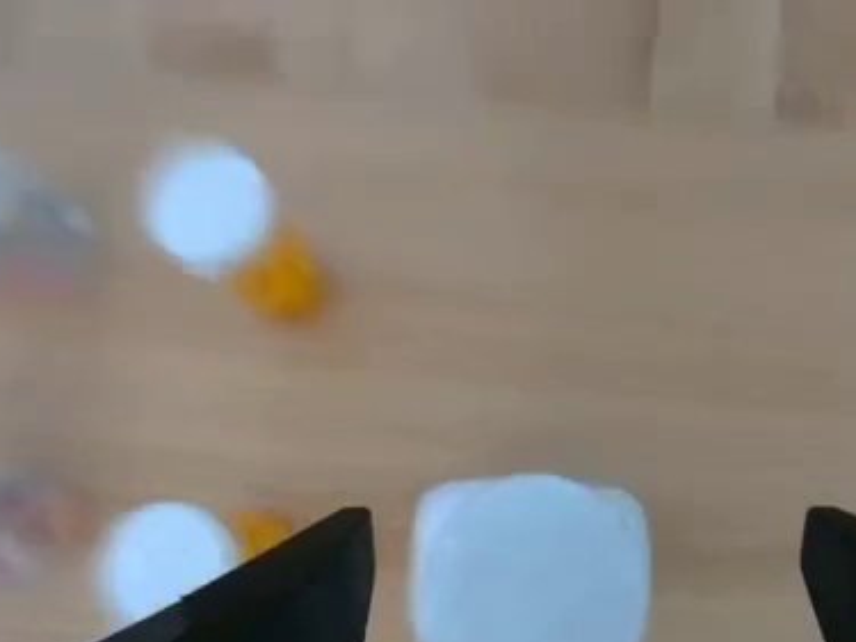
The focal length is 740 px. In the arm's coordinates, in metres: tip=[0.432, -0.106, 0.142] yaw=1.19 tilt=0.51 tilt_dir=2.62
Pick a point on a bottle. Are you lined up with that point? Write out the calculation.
Bottle: pixel (208, 197)
Going straight down, the gripper lands at: (569, 545)
Offset right in the picture ≈ -0.070 m
Offset up in the picture ≈ 0.071 m
Picture right, in the arm's axes = (cos(yaw), sin(yaw)) = (cos(1.19), sin(1.19)) = (0.372, 0.928)
Picture up, in the arm's axes = (-sin(yaw), cos(yaw)) = (-0.928, 0.372)
Move = offset right × picture right + offset up × picture up = -0.070 × (0.372, 0.928) + 0.071 × (-0.928, 0.372) = (-0.092, -0.039) m
New position = tip + move = (0.432, -0.106) + (-0.092, -0.039) = (0.340, -0.145) m
Length of the move = √((-0.092)² + (-0.039)²) = 0.100 m
Lined up (within 0.02 m)? 0.100 ≥ 0.02, so no
